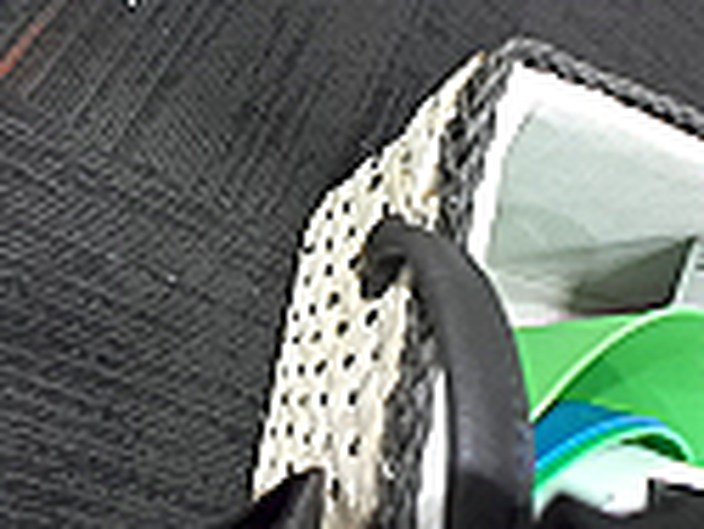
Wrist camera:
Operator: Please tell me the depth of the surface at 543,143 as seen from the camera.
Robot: Approx. 20.5 centimeters
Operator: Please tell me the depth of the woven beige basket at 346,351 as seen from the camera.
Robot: Approx. 18.5 centimeters
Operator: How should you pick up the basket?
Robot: Grip its black handle firmly and lift it slowly, keeping it level so the contents don't spill.
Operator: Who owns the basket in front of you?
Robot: Can't tell from the photo.
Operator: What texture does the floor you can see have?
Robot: It is dark grey with fine, streaky lines, like carpet.
